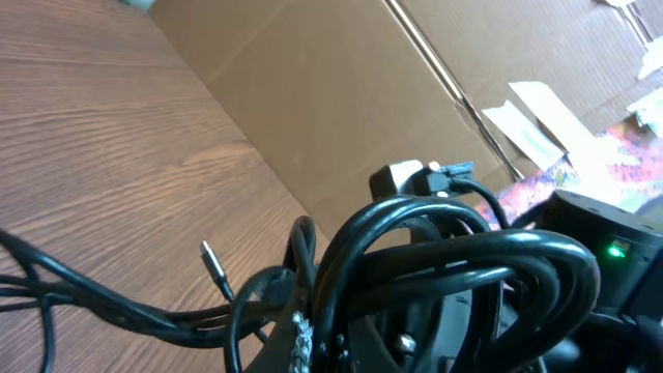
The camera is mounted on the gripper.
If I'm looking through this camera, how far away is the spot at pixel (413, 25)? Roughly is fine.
About 660 mm.
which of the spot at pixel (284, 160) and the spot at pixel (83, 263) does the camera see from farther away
The spot at pixel (284, 160).
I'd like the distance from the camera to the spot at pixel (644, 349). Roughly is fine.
About 184 mm.
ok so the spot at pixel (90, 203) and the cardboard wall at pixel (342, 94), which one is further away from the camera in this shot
The cardboard wall at pixel (342, 94).
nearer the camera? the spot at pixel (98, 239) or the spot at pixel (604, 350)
The spot at pixel (604, 350).
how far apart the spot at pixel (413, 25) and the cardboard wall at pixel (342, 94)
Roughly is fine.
About 196 mm.
